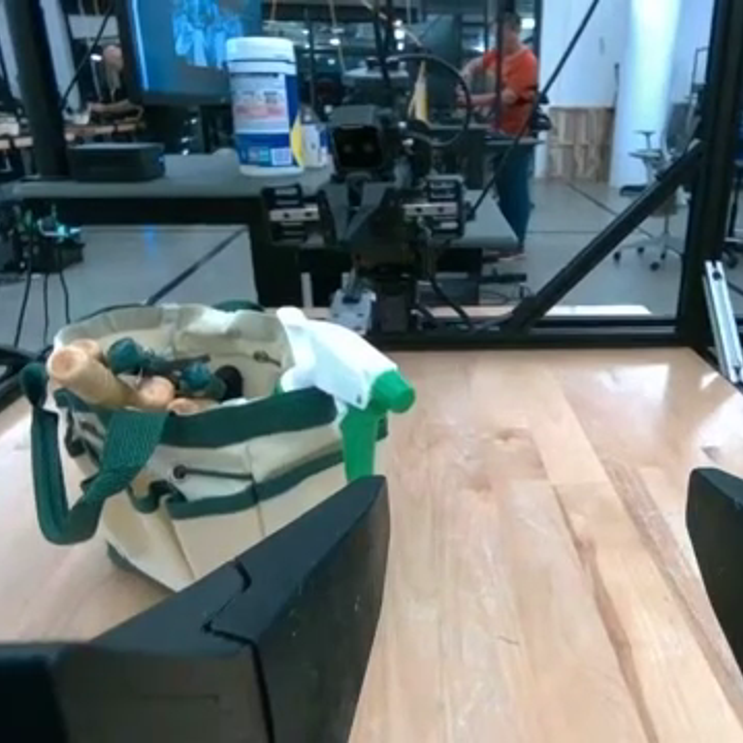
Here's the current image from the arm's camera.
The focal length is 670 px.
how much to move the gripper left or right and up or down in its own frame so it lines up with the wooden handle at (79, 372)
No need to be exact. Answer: left 0.19 meters; down 0.04 meters
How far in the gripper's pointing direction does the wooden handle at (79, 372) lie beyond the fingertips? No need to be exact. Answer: about 0.18 meters
